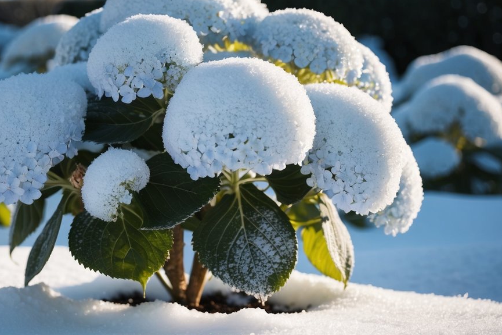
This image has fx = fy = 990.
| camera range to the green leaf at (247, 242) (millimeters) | 1037 |
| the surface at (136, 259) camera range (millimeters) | 1032 |
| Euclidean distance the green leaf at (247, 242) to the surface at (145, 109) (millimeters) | 176 |
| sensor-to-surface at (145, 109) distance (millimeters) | 1054 |
